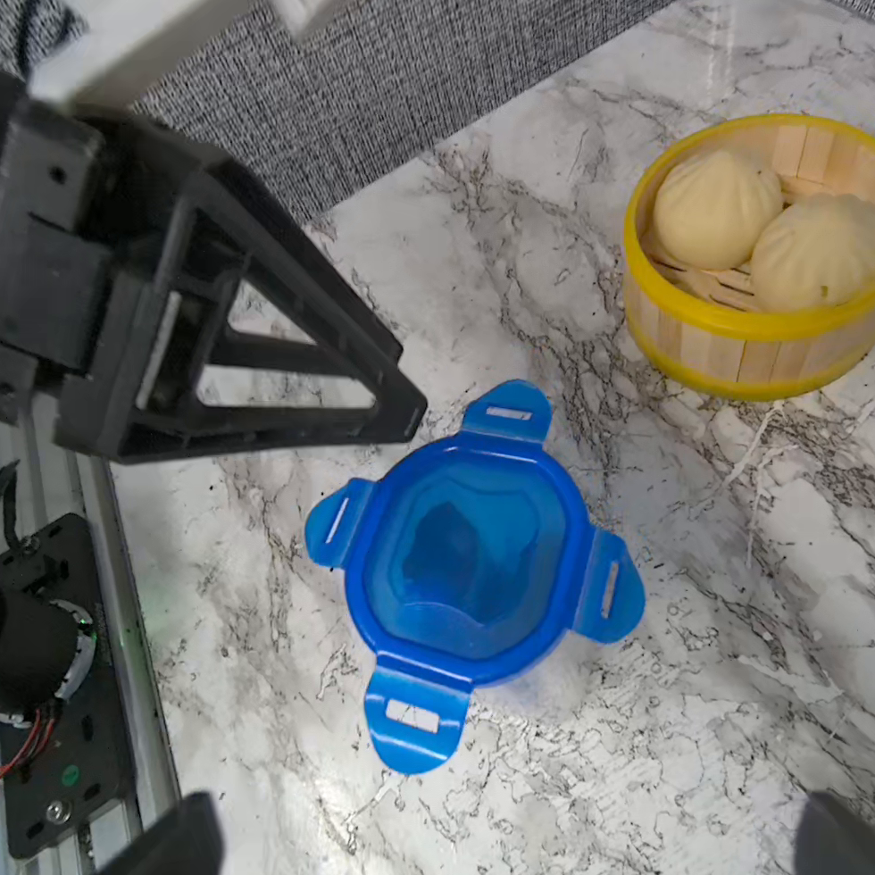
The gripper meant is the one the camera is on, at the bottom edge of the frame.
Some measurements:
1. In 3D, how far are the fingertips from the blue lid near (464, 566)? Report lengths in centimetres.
11.1 cm
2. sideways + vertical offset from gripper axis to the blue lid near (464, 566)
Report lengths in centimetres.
left by 1.7 cm, down by 2.4 cm
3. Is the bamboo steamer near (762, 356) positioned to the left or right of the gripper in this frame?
right
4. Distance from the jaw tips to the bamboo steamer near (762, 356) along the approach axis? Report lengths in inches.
10.7 in
